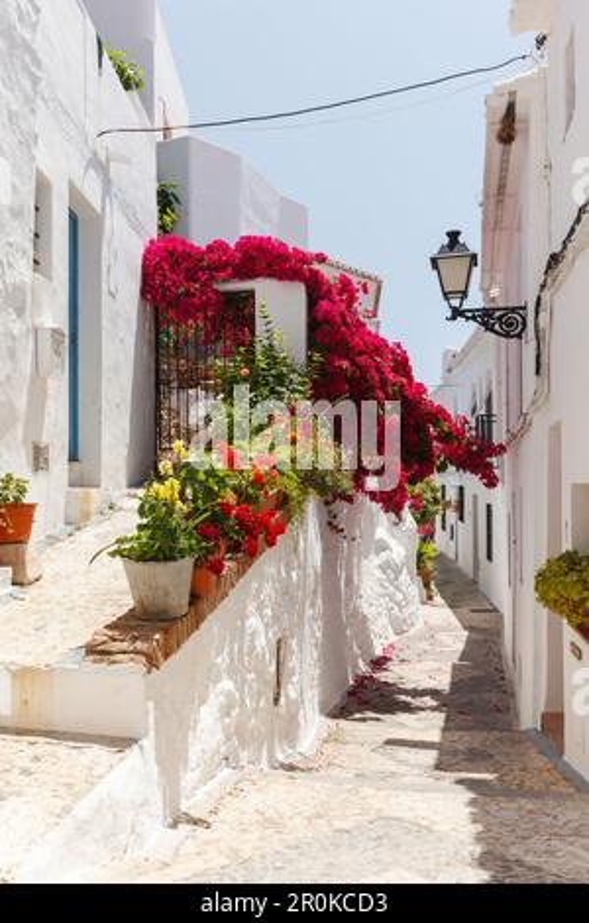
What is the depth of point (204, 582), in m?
4.555
